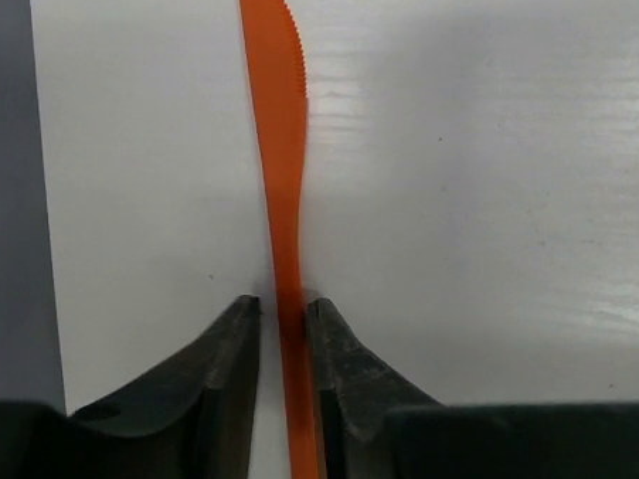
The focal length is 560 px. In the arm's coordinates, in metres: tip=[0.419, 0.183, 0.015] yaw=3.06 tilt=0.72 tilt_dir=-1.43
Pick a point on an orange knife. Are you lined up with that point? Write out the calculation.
Orange knife: at (275, 108)
Spot straight below the gripper: (284, 302)
Error right in the picture ≈ -0.001 m
Error up in the picture ≈ 0.051 m
Picture right, in the arm's axes = (cos(yaw), sin(yaw)) = (cos(3.06), sin(3.06)) = (-0.997, 0.082)
Picture up, in the arm's axes = (-sin(yaw), cos(yaw)) = (-0.082, -0.997)
Move = error right × picture right + error up × picture up = -0.001 × (-0.997, 0.082) + 0.051 × (-0.082, -0.997) = (-0.003, -0.051) m
New position = tip + move = (0.419, 0.183) + (-0.003, -0.051) = (0.416, 0.132) m
Length of the move = √((-0.003)² + (-0.051)²) = 0.051 m
Lined up (within 0.02 m)? 0.051 ≥ 0.02, so no
